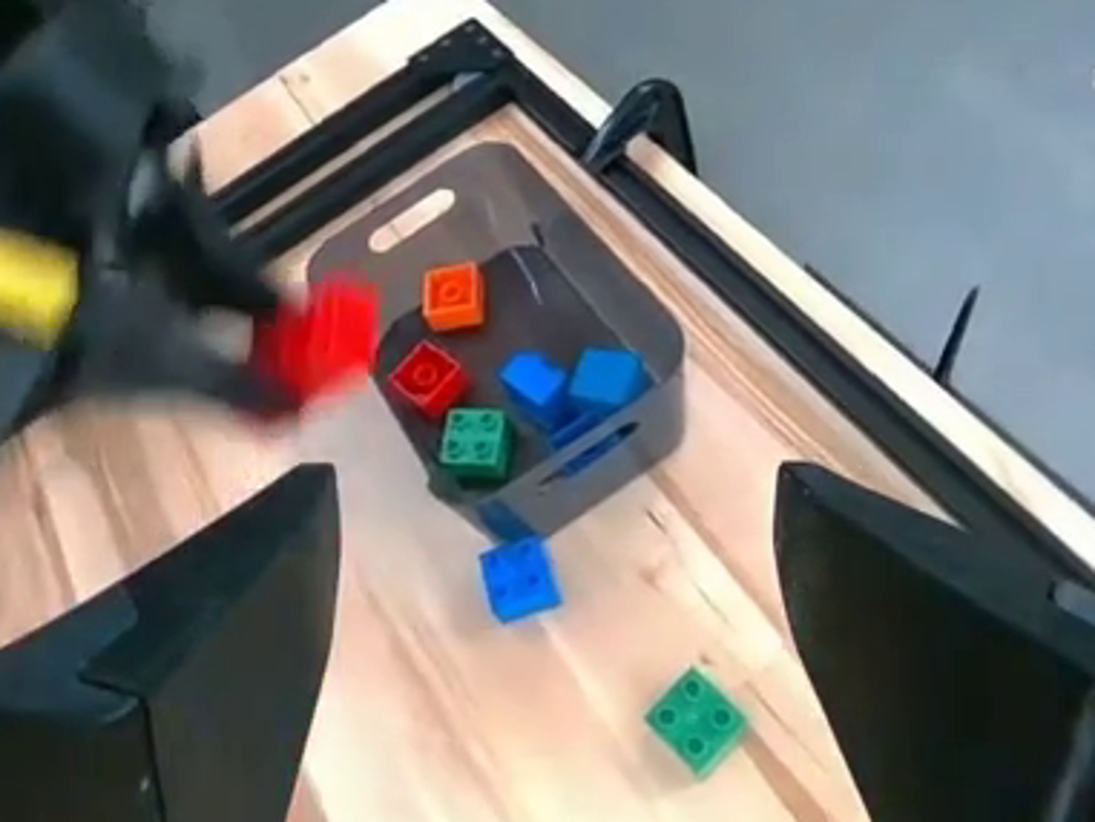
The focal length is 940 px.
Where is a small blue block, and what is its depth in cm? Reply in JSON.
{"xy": [521, 579], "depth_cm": 45.2}
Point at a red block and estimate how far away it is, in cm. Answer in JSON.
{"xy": [432, 380], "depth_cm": 52.3}
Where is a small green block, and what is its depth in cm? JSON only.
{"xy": [694, 717], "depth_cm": 40.0}
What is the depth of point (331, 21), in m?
2.218
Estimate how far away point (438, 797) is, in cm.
43.0
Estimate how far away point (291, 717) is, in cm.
8.8
